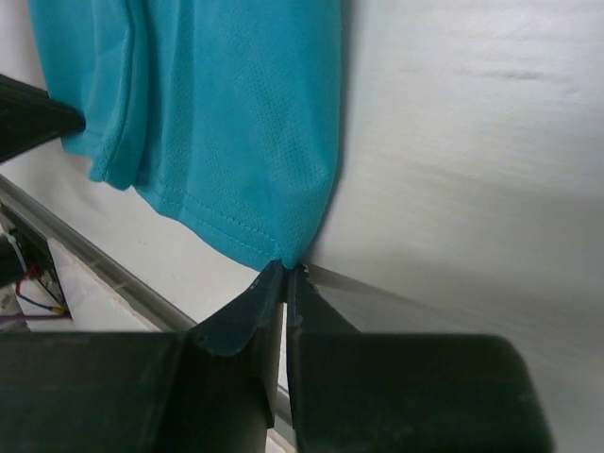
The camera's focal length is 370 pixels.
**Question:** Estimate the distance from the camera to point (540, 87).
A. 7.9 centimeters B. 3.8 centimeters
**Answer:** A

**Question:** hey which is further back, point (194, 123) or point (357, 216)
A. point (194, 123) B. point (357, 216)
**Answer:** A

**Question:** Distance, point (194, 123) to point (357, 216)?
A. 2.9 centimeters B. 4.9 centimeters C. 8.4 centimeters
**Answer:** C

